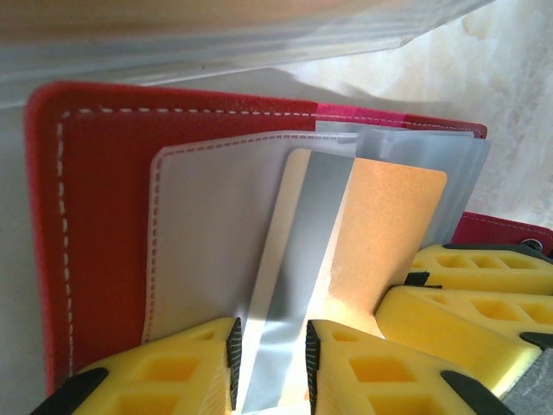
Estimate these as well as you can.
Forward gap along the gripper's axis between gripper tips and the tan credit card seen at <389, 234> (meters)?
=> 0.019 meters or so.
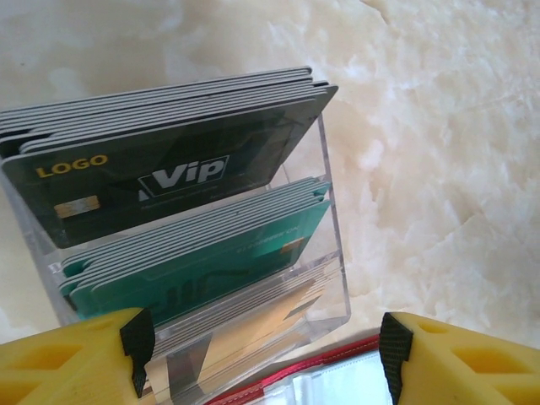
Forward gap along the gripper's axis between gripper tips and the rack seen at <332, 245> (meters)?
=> 0.103 meters or so.
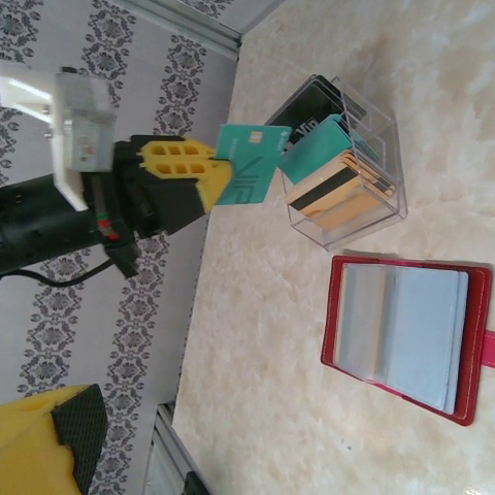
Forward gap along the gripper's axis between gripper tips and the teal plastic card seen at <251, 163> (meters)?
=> 0.247 meters or so.
